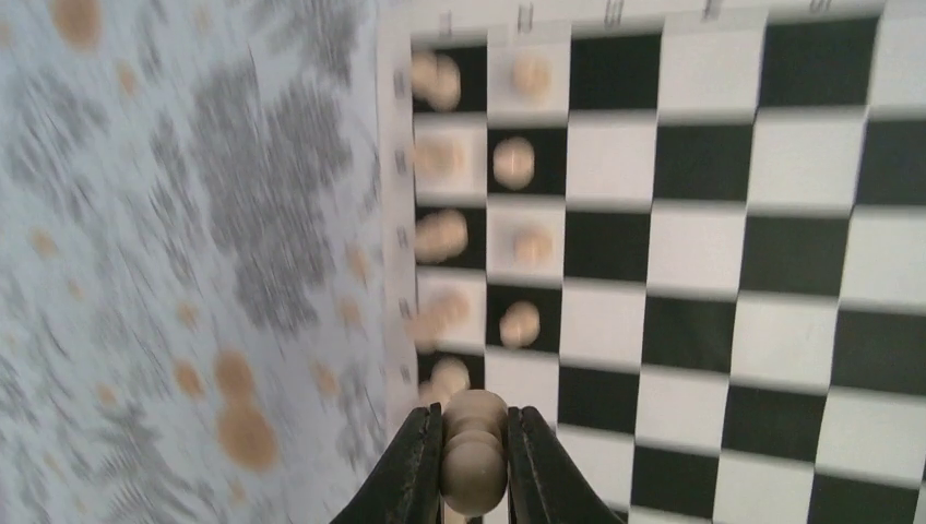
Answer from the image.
A gripper closing on the pale pawn at pixel (519,326) needs an opening of about 0.02 m.
Measured from the camera, the pale pawn at pixel (519,326) is 0.23 m away.
The vector from the chessboard at pixel (719,368) to the pale pawn at pixel (519,326) has a length of 0.09 m.
The distance between the lens and the chessboard is 0.21 m.
